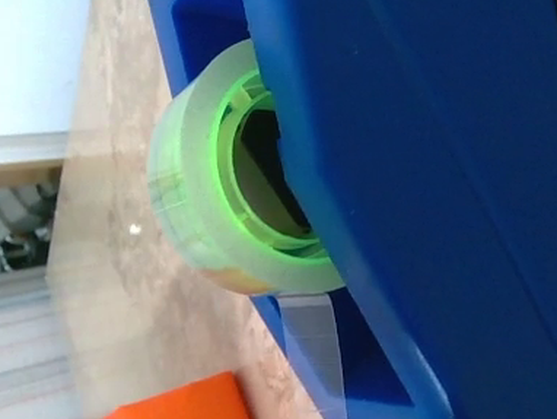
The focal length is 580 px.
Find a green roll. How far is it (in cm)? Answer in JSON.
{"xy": [213, 194], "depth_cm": 8.9}
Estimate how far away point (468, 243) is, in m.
0.094
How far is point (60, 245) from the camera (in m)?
0.727
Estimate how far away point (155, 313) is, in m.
0.417
